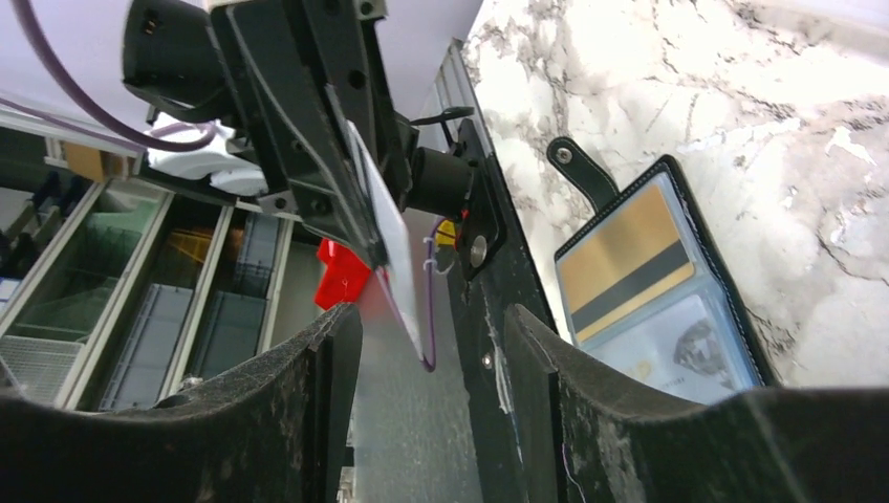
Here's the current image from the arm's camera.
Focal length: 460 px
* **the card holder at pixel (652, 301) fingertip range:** 12.7 centimetres.
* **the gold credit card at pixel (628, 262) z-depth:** 24.0 centimetres.
